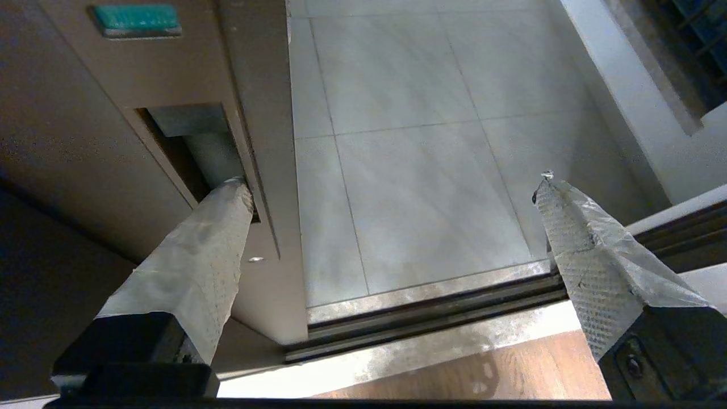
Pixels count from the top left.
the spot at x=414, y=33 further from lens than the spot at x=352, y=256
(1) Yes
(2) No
1

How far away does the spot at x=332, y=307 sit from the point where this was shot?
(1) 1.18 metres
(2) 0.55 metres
1

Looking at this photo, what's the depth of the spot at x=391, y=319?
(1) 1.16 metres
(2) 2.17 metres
1

